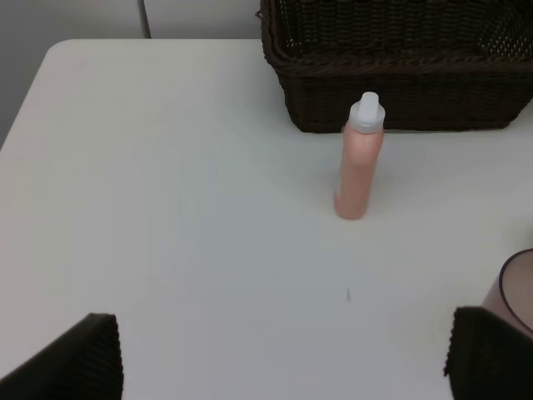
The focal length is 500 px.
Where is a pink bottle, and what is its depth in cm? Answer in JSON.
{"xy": [360, 162], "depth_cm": 41.1}
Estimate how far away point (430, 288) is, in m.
0.418
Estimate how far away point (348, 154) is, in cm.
41.2
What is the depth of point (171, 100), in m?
0.579
